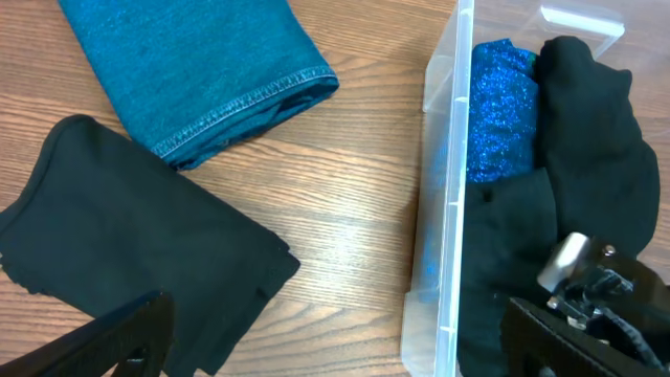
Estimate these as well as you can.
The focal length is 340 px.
gripper approach offset of the flat cloth at (137, 241):
15.7 cm
the flat cloth at (137, 241) offset left or right of the jaws:
left 16.1 cm
